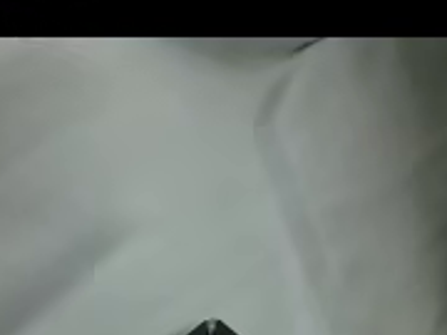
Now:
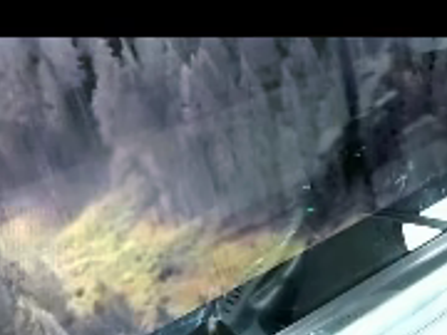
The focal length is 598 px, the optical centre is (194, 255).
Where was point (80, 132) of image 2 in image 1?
out of view
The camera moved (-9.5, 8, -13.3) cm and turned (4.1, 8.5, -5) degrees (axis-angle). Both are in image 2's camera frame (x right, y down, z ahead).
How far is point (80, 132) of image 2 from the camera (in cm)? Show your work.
Match in image 1: out of view, so can't triangulate
Estimated depth ≈ 27.6 cm
